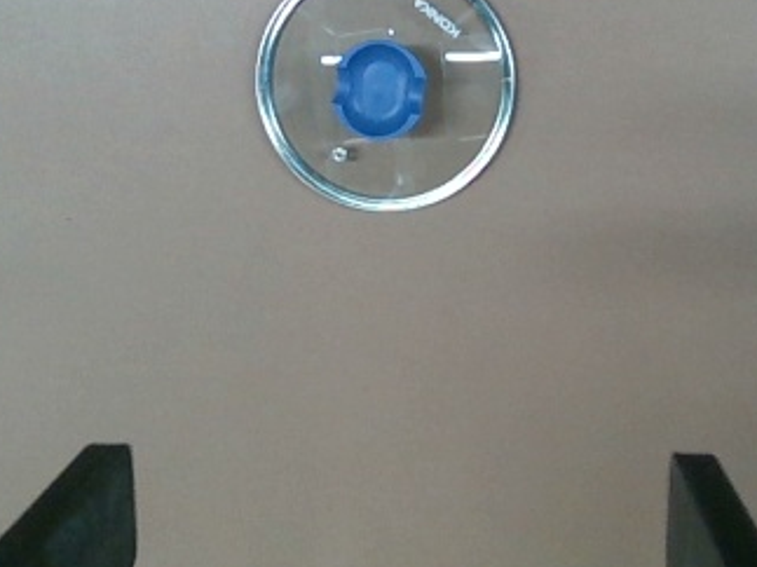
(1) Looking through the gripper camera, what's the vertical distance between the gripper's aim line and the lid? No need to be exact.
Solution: 7 cm up in the tool frame.
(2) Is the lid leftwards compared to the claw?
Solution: yes
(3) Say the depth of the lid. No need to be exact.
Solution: About 56 cm from the camera.
